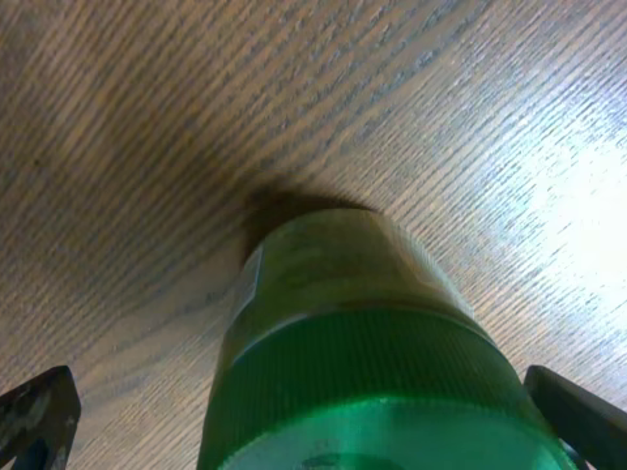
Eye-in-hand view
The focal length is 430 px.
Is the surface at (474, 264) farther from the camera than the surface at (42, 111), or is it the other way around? The surface at (474, 264)
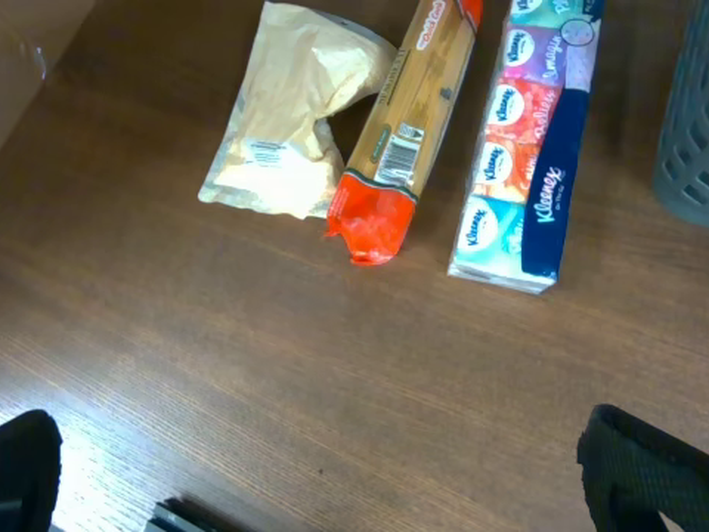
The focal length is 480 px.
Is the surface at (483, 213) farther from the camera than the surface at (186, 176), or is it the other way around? The surface at (186, 176)
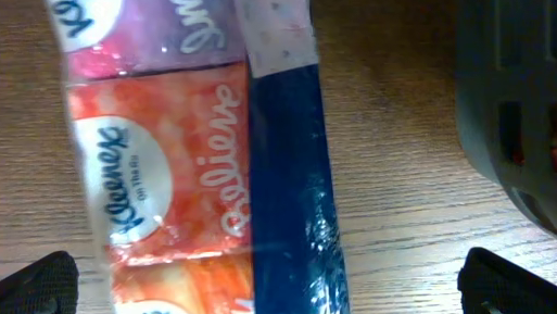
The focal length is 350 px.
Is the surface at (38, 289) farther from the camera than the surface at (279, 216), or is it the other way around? The surface at (279, 216)
